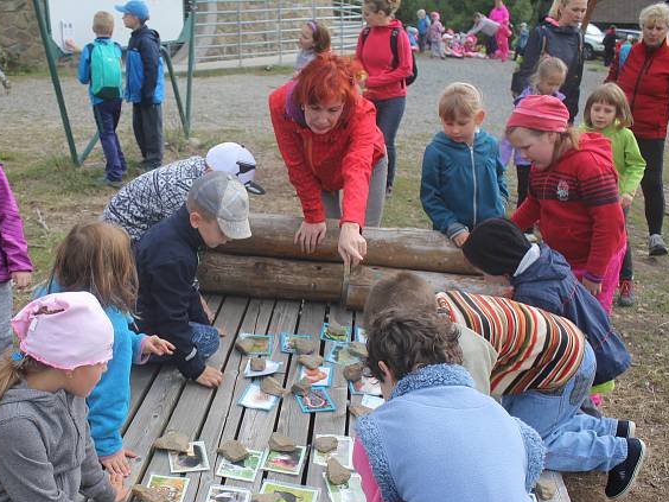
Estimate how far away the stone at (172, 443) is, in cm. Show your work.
Opposite edges: (153, 444), (190, 446)
Real size ~ 16.0 cm
Size in the image = sqrt((190 - 153)**2 + (446 - 444)**2) = 37 px
Focal length ~ 720 px
Depth = focal length * real size / size in the image = 720 * 16.0 / 37 = 311.4 cm
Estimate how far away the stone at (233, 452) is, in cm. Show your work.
Opposite edges: (217, 451), (248, 451)
Real size ~ 13.1 cm
Size in the image = 248 - 217 = 31 px
Depth = focal length * real size / size in the image = 720 * 13.1 / 31 = 304.3 cm
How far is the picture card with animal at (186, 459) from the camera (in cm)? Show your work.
Opposite edges: (167, 457), (208, 457)
Real size ~ 17.2 cm
Size in the image = 208 - 167 = 41 px
Depth = focal length * real size / size in the image = 720 * 17.2 / 41 = 302.0 cm
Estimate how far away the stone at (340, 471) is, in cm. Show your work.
Opposite edges: (334, 457), (334, 485)
Real size ~ 11.4 cm
Size in the image = 485 - 457 = 28 px
Depth = focal length * real size / size in the image = 720 * 11.4 / 28 = 293.1 cm
